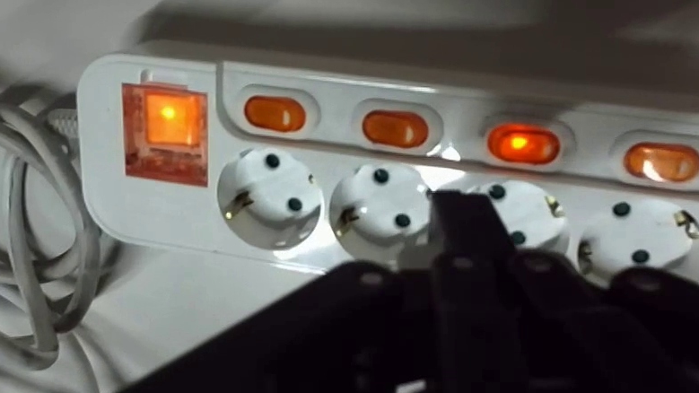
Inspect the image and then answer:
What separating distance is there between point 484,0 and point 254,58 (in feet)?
0.28

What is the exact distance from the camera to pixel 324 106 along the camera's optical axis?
222 mm

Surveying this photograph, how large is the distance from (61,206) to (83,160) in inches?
2.75

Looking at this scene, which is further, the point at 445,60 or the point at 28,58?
the point at 28,58

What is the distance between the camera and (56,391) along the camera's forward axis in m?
0.35

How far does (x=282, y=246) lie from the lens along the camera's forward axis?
24.5 centimetres

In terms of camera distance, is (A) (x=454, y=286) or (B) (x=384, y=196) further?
(B) (x=384, y=196)

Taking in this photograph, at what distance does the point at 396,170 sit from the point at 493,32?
6.2 cm

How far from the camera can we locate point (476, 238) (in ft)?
0.47

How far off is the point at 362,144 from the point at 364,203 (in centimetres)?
3.0

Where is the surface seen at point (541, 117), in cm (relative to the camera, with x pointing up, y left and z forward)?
(2.5, -6.1, 20.9)

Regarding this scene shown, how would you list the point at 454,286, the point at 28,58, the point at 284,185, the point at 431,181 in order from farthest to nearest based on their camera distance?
1. the point at 28,58
2. the point at 284,185
3. the point at 431,181
4. the point at 454,286

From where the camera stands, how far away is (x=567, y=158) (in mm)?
212

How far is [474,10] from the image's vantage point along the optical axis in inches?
9.28

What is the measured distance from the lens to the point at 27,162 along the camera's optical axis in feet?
0.98

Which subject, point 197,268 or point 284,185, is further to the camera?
point 197,268

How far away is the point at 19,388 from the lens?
350 millimetres

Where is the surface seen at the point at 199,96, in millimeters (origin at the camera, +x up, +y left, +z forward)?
(35, 52, 227)

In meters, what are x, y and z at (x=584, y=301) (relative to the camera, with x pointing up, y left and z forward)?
(-0.018, -0.040, 0.113)

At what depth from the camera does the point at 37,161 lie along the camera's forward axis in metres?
0.27

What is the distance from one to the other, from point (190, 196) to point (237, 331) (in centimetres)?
14.3

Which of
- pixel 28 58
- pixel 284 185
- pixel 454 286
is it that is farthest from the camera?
pixel 28 58

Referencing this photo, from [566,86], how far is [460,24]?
0.145ft
